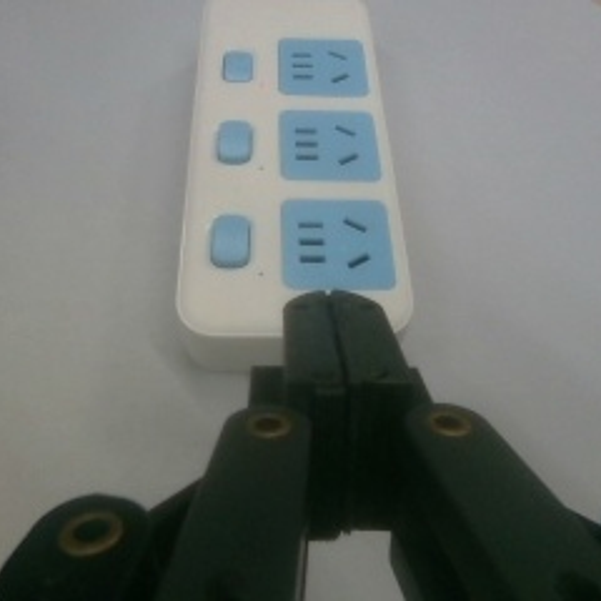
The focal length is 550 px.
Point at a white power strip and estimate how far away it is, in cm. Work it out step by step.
Position in the image: (294, 219)
Edge pixels: (186, 185), (394, 185)
Span in pixels = 394 - 186 = 208 px
Actual span ~ 7.1 cm
Depth = focal length * actual span / span in pixels = 550 * 7.1 / 208 = 18.8 cm
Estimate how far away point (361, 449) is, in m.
0.080
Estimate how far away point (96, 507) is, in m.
0.061
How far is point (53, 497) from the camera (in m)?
0.161
